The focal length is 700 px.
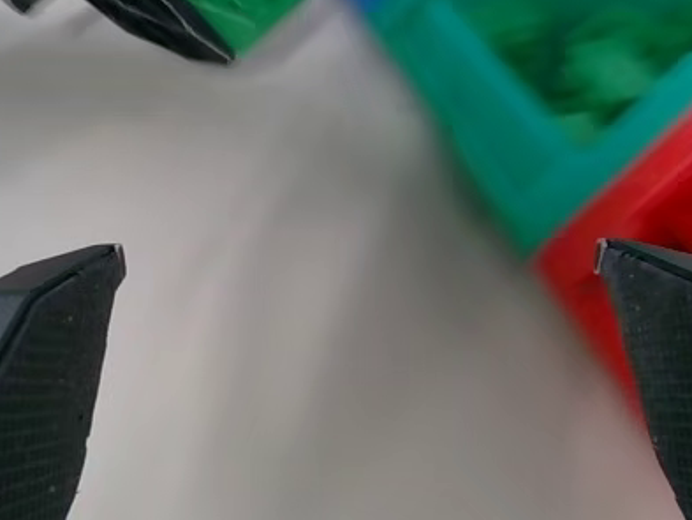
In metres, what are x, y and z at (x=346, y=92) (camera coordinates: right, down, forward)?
(0.000, -0.070, 0.285)

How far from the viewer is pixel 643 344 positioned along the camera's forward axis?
0.094m

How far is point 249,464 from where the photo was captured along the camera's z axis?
193 mm

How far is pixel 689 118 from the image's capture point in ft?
0.546

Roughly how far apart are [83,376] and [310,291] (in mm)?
143

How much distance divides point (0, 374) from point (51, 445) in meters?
0.015

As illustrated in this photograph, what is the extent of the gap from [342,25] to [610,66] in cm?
12.8

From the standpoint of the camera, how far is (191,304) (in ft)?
0.741

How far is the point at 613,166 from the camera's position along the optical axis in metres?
0.186

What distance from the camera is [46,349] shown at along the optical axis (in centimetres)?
7.5

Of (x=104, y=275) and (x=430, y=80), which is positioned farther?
(x=430, y=80)

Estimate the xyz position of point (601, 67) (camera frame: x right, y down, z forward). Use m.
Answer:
(0.088, -0.067, 0.238)

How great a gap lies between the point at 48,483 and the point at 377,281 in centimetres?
16.0

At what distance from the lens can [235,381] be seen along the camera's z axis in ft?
0.684

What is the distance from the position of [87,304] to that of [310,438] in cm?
12.0

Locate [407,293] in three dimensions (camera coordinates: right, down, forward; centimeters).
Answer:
(2.0, 1.0, 22.5)

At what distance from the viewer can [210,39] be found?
0.264m

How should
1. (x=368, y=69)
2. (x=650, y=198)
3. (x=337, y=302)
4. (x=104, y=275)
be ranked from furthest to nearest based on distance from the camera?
(x=368, y=69) > (x=337, y=302) > (x=650, y=198) > (x=104, y=275)

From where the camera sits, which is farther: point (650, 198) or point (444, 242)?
point (444, 242)

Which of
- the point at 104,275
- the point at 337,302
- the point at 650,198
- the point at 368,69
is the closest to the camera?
the point at 104,275

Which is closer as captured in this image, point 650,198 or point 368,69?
point 650,198

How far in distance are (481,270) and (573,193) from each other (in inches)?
1.74

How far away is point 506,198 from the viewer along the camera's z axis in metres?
0.214
